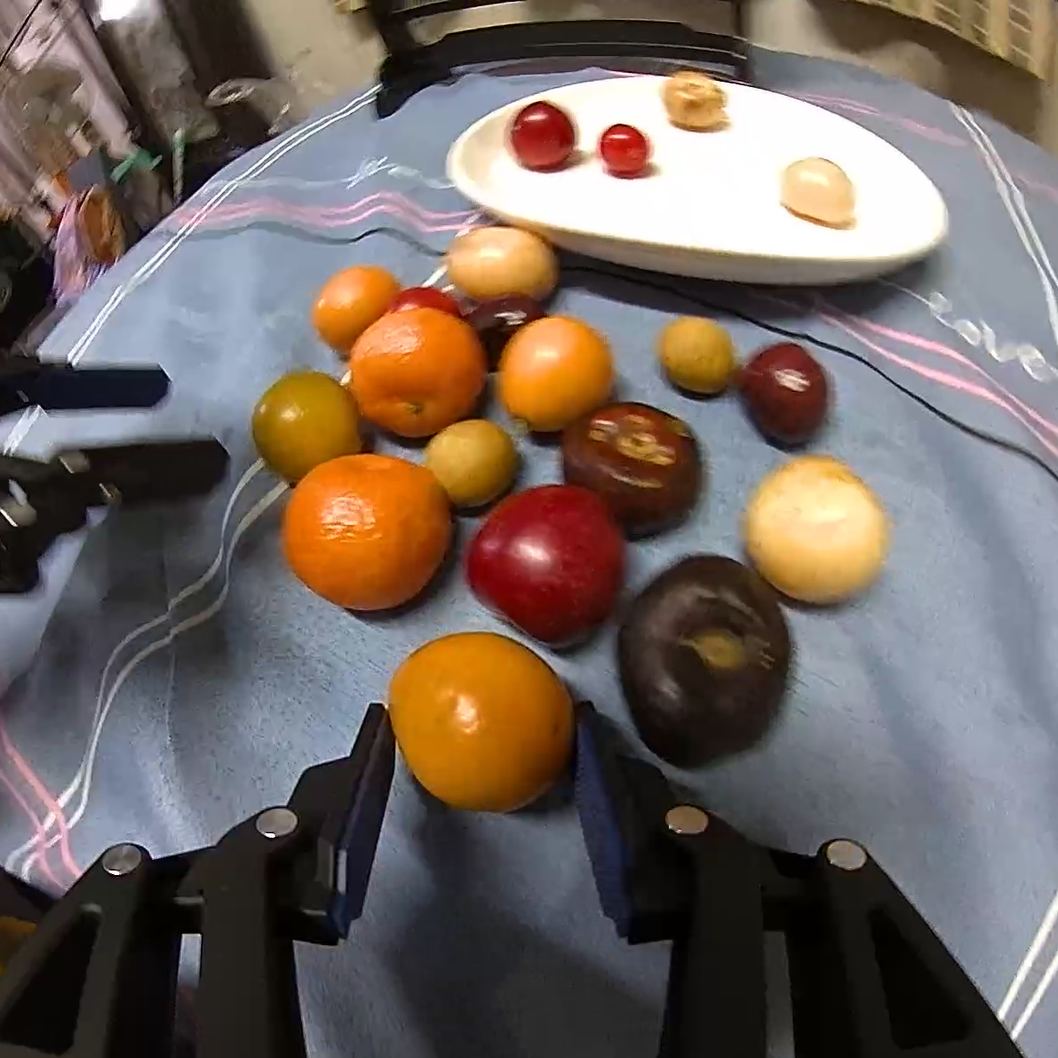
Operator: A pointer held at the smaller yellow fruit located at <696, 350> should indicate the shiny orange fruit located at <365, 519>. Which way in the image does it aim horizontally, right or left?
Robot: left
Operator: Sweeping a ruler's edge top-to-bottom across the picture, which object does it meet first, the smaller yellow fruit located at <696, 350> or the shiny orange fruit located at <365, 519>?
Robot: the smaller yellow fruit
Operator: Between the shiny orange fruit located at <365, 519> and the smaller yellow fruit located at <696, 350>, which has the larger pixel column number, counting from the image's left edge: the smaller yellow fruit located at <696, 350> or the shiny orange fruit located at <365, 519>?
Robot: the smaller yellow fruit
